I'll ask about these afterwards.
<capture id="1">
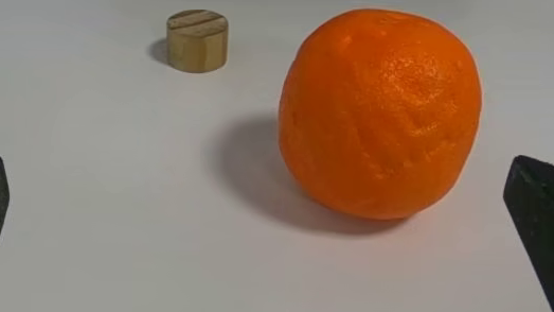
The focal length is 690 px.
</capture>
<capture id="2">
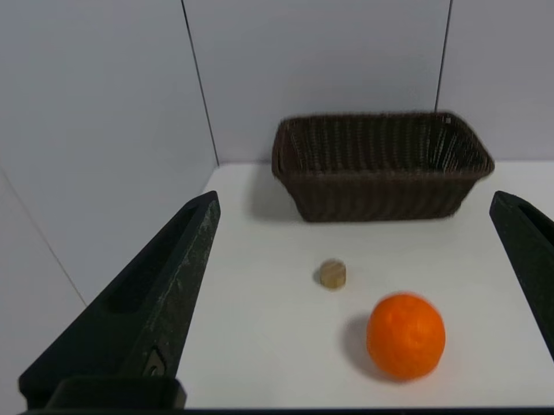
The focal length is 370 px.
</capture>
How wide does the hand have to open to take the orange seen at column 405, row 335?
Something like 7.0 cm.
